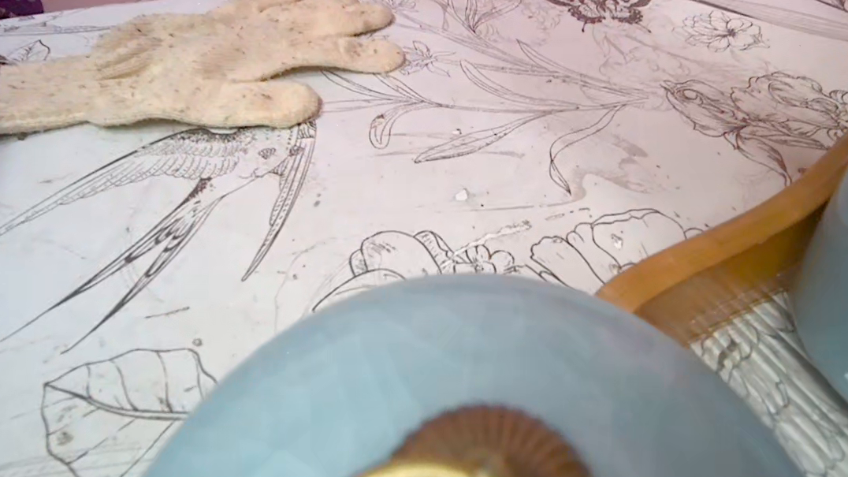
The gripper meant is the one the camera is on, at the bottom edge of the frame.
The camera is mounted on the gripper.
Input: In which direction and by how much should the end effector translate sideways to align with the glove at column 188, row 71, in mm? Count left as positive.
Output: 153
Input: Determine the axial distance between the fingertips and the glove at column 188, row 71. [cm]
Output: 20.6
